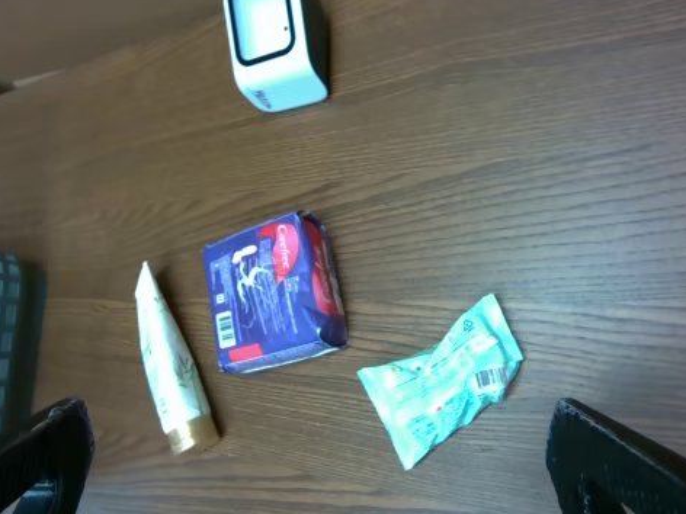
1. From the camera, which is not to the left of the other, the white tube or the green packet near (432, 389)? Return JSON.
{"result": "the green packet"}
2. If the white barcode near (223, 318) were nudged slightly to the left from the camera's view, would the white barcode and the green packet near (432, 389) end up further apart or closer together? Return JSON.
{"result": "further apart"}
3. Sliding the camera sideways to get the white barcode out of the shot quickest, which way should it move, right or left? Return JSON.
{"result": "right"}
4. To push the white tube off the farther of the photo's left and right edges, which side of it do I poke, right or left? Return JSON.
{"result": "left"}
